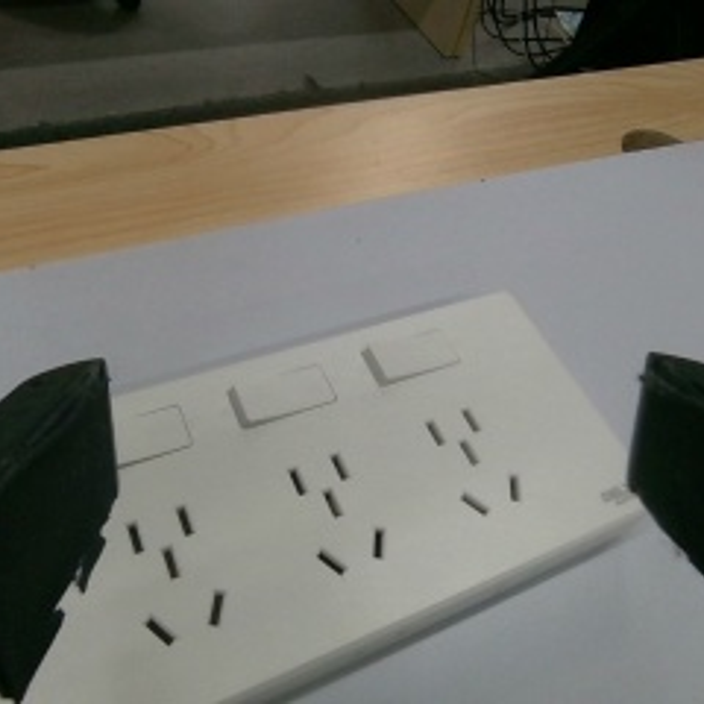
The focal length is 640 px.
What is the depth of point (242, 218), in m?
0.30
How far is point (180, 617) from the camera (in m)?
0.15
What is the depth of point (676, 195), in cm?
31.5
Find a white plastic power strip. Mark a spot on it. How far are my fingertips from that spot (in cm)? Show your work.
Where the fingertips would meet: at (359, 394), depth ~ 11.4 cm
White plastic power strip: at (368, 476), depth ~ 17.6 cm
Forward = object depth - fingertip depth = 17.6 - 11.4 = 6.2 cm
Right of the fingertips ~ 0.8 cm
Down from the fingertips ~ 2.7 cm
Straight-line distance = sqrt(forward**2 + right**2 + down**2) = sqrt(6.2**2 + 0.8**2 + 2.7**2) = 6.8 cm
